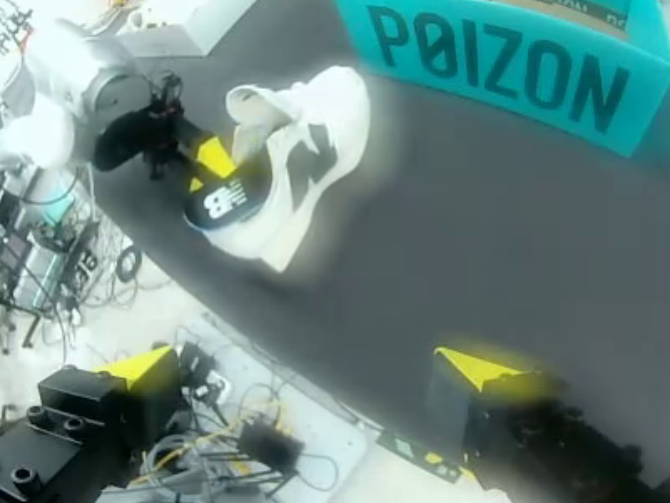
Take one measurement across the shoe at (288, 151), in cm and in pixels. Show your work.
Actual span ≈ 21.2 cm
Edge pixels: (263, 259), (305, 83)
Span in the image = √((305 - 263)² + (259 - 83)²) = 181 px
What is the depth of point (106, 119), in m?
0.302
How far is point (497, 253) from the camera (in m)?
0.329
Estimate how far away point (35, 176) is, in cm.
264.7
